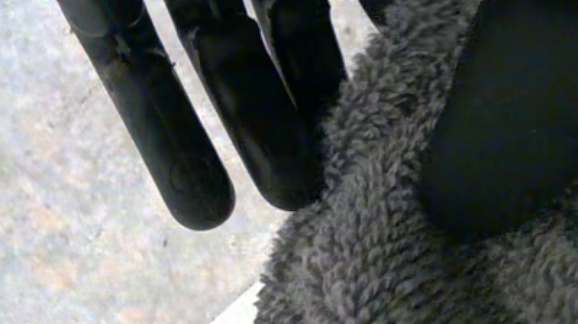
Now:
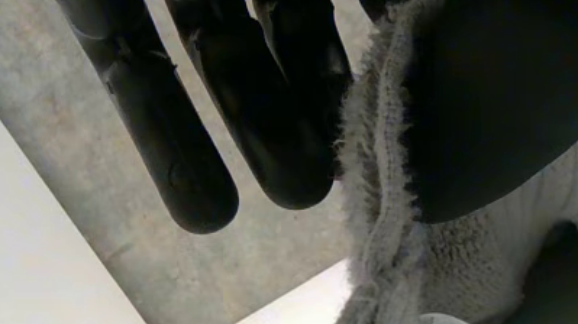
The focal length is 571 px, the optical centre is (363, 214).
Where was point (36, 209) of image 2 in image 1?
out of view
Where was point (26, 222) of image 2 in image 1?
out of view
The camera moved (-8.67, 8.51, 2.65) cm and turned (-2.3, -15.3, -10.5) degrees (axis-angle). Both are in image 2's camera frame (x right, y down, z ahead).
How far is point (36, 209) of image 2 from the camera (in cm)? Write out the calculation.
In image 1: out of view, so can't triangulate
Depth ≈ 55.1 cm
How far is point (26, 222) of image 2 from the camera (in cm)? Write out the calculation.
In image 1: out of view, so can't triangulate
Depth ≈ 52.4 cm
